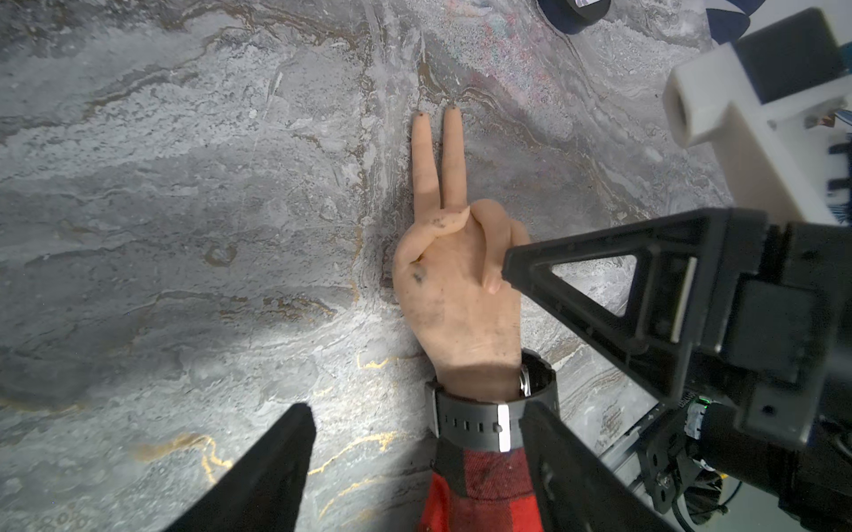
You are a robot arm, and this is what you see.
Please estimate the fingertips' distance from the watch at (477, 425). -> 8.6 centimeters
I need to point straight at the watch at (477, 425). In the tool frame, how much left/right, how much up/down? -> Right by 3.2 centimeters; down by 6.7 centimeters
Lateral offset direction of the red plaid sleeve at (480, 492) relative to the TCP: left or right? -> Right
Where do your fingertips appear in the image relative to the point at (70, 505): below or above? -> Above
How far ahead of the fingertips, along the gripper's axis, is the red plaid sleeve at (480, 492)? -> 2.8 centimeters
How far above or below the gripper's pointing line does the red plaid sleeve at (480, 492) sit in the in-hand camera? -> Down by 9.7 centimeters
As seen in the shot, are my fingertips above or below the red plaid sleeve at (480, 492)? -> Above
